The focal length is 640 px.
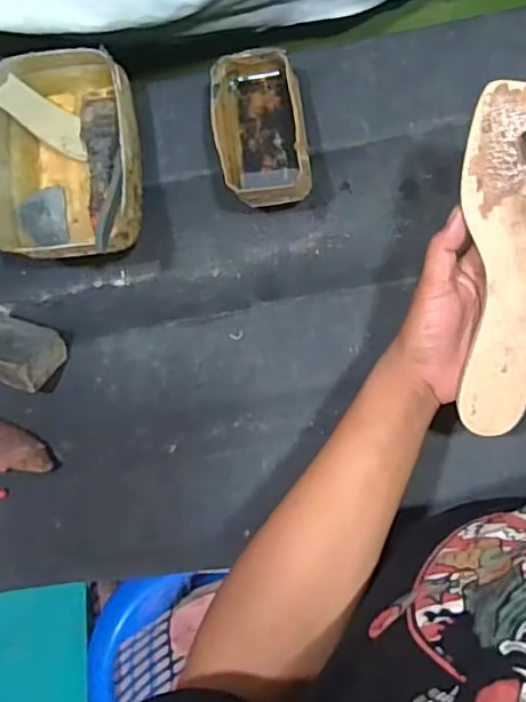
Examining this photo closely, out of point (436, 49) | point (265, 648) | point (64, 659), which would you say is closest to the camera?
point (265, 648)

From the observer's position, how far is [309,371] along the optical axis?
1.960 ft

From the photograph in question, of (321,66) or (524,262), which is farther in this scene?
(321,66)

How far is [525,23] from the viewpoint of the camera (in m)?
0.529

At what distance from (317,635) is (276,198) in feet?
1.124

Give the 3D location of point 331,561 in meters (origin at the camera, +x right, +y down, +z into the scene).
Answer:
(0.045, 0.131, 0.424)

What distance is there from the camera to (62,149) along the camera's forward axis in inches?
24.53

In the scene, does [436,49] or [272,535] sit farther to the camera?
[436,49]

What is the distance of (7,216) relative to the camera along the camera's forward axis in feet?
1.981

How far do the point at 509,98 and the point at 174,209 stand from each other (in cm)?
35.8

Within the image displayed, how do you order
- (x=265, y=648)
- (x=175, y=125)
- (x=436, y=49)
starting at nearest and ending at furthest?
(x=265, y=648) < (x=436, y=49) < (x=175, y=125)

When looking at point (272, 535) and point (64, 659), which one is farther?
point (64, 659)

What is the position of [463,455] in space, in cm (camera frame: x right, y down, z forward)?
(17.8, 9.1, 56.3)

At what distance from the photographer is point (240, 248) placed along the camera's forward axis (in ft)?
2.121

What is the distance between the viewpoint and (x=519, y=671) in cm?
27.5

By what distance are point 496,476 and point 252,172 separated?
0.351 m

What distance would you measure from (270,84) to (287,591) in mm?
437

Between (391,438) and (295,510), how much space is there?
8.2cm

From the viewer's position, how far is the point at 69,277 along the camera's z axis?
687 millimetres

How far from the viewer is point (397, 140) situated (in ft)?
1.916

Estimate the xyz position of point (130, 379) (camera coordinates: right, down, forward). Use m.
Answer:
(-0.121, 0.023, 0.636)

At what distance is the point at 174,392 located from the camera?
625 mm

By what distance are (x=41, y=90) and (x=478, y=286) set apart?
445mm
